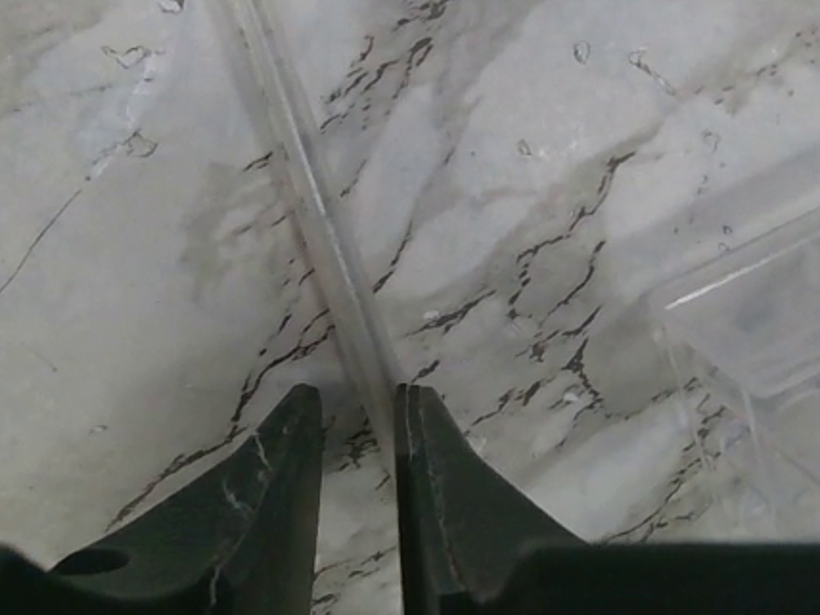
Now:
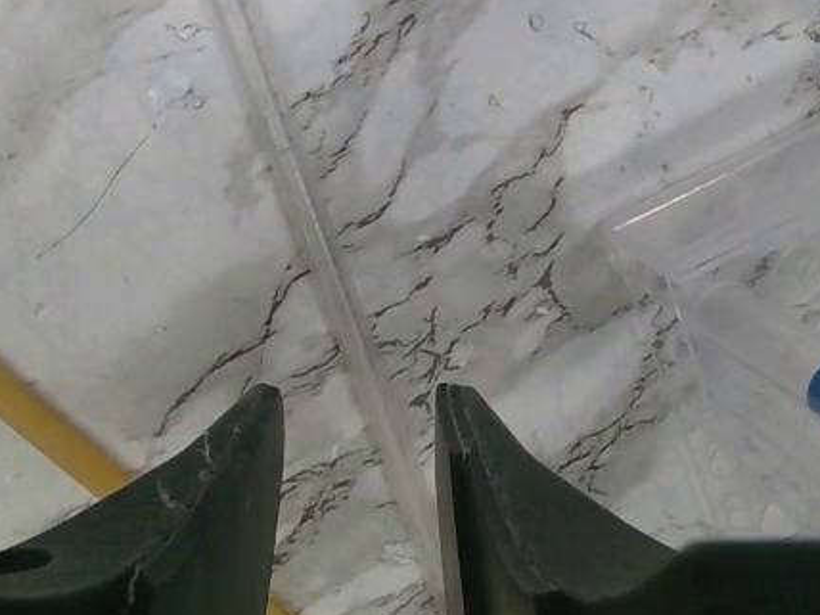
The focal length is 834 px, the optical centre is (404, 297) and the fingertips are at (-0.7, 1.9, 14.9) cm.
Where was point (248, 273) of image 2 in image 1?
[211, 359]
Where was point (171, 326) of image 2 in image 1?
[112, 425]
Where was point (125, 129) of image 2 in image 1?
[49, 181]
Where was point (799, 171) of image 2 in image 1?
out of view
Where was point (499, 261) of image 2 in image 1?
[522, 341]
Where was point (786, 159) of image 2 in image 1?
out of view
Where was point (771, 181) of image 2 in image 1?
out of view
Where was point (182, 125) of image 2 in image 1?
[126, 177]
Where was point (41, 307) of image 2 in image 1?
out of view
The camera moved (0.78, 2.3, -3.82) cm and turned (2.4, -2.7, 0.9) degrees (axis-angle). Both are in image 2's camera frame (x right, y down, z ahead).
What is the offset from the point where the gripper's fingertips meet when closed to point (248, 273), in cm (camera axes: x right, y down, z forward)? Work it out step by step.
Same point in image 1: (211, 359)
Lens distortion: small
Corrected for the turn = (211, 359) rotated by (-2.4, 2.7, -0.9) degrees = (253, 396)
Parallax in y = 396 − 273 = 123 px
Pixels from centre = 396 − 297 = 99 px
Depth = (focal length × move down − pixels from centre × move ahead) / parallax = (834 × 2.3 − 99 × (-3.82)) / 123 = (1918.2 − (-378.18)) / 123 = 2296.38 / 123 = 18.7 cm
Right of the camera = (x − centre x) × depth / focal length = (248 − 404) × 18.7 / 834 = -3.5 cm
Down from the camera = (y − centre y) × depth / focal length = (273 − 297) × 18.7 / 834 = -0.5 cm
Offset = (right, down, depth) − fingertips = (-3.5, -0.5, 18.7) − (-0.7, 1.9, 14.9) = (-2.8, -2.4, 3.8) cm
Would closing now pinch that exact spot? no
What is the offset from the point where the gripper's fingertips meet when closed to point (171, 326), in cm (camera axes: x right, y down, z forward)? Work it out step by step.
Same point in image 1: (112, 425)
Lens distortion: small
Corrected for the turn = (112, 425) rotated by (-2.4, 2.7, -0.9) degrees = (156, 463)
Parallax in y = 463 − 326 = 137 px
Pixels from centre = 463 − 297 = 166 px
Depth = (focal length × move down − pixels from centre × move ahead) / parallax = (834 × 2.3 − 166 × (-3.82)) / 137 = (1918.2 − (-634.12)) / 137 = 2552.32 / 137 = 18.6 cm
Right of the camera = (x − centre x) × depth / focal length = (171 − 404) × 18.6 / 834 = -5.2 cm
Down from the camera = (y − centre y) × depth / focal length = (326 − 297) × 18.6 / 834 = 0.6 cm
Offset = (right, down, depth) − fingertips = (-5.2, 0.6, 18.6) − (-0.7, 1.9, 14.9) = (-4.5, -1.3, 3.7) cm
Would closing now pinch that exact spot? no
